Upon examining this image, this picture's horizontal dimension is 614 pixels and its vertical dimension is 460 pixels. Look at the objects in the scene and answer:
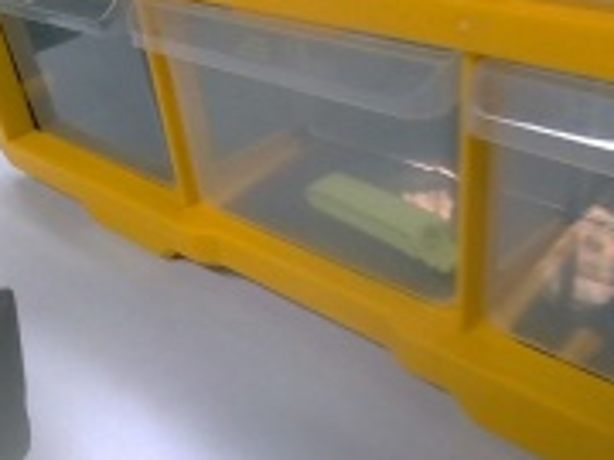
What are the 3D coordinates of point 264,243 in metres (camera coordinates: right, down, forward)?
(-0.015, 0.005, 0.260)

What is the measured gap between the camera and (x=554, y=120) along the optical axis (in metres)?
0.15

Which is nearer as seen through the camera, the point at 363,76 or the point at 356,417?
the point at 363,76

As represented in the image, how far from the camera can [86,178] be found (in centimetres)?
31.2

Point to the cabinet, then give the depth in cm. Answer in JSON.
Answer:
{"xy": [530, 49], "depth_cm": 15.3}

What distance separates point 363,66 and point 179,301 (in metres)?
0.13

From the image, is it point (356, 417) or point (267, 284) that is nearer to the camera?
point (356, 417)

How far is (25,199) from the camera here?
1.149ft

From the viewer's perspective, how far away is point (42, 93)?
33.2 cm

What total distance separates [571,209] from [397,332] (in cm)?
6.6

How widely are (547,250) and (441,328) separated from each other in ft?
0.14

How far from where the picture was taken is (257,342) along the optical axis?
0.826 ft

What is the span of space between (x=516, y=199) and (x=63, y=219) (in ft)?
0.71

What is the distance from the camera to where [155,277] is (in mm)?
289

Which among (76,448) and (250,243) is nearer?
(76,448)

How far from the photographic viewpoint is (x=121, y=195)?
29.7 centimetres

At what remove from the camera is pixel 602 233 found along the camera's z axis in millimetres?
174

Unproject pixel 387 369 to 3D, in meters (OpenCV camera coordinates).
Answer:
(0.025, 0.045, 0.235)
